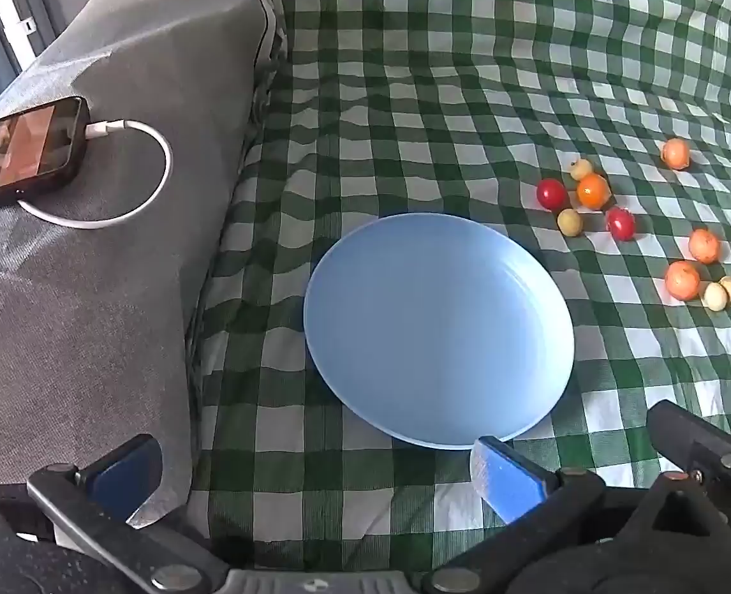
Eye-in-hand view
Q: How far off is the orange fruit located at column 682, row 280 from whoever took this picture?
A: 36.0 centimetres
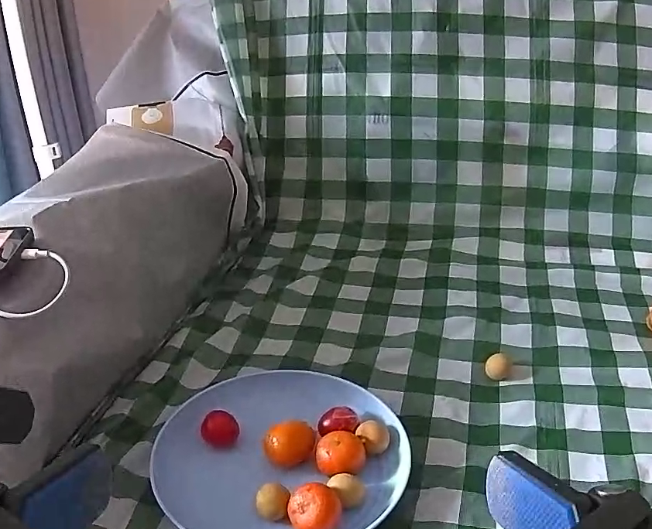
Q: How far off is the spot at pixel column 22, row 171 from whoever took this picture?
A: 93.3 centimetres
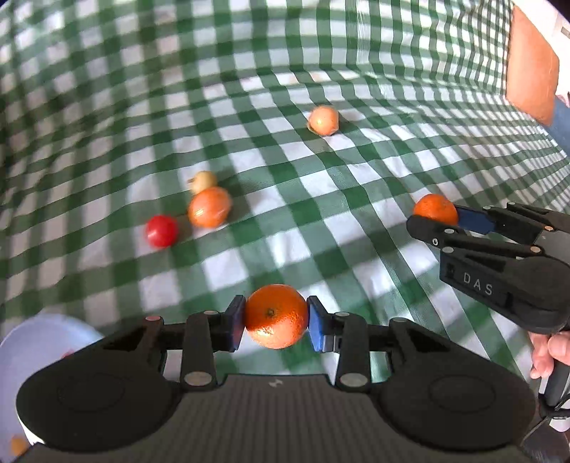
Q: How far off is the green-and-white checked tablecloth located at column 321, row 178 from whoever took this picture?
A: 27.0 centimetres
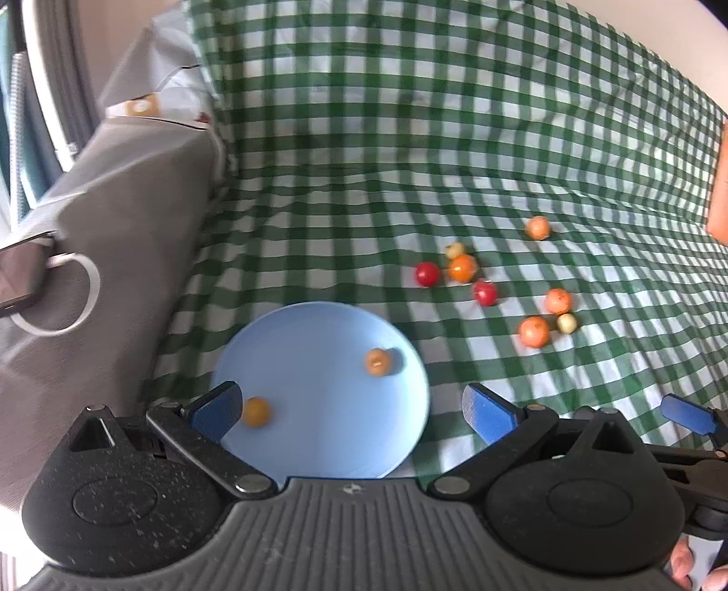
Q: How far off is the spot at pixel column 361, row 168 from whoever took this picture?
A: 55.5 centimetres
